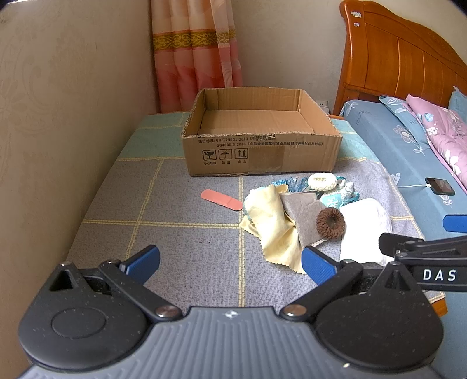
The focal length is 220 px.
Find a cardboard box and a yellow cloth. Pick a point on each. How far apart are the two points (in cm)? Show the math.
Cardboard box: pixel (224, 142), depth ~ 31.1 cm
Yellow cloth: pixel (276, 232), depth ~ 24.6 cm
Offset across the image ~ 13.5 cm
Depth offset = 31.1 - 24.6 = 6.5 cm
Distance = sqrt(offset across the image**2 + depth offset**2) = sqrt(13.5**2 + 6.5**2) = 15.0 cm
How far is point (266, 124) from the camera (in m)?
0.46
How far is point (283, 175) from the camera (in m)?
0.36
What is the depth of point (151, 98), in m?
0.67
